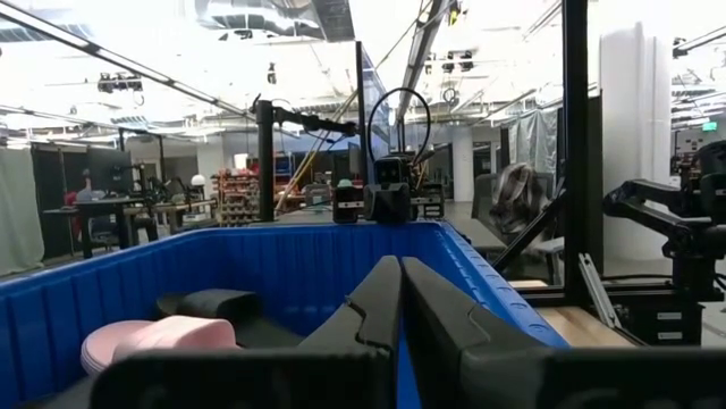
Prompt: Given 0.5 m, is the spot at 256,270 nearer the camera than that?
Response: no

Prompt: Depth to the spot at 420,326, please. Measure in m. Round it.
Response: Somewhere near 0.08 m.

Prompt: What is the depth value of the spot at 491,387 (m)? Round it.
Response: It's roughly 0.05 m from the lens.

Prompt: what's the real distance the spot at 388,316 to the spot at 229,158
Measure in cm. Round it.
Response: Roughly 542 cm in a straight line.

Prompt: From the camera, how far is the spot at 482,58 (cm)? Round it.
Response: 471 cm.

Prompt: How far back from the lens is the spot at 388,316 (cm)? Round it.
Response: Approximately 7 cm.

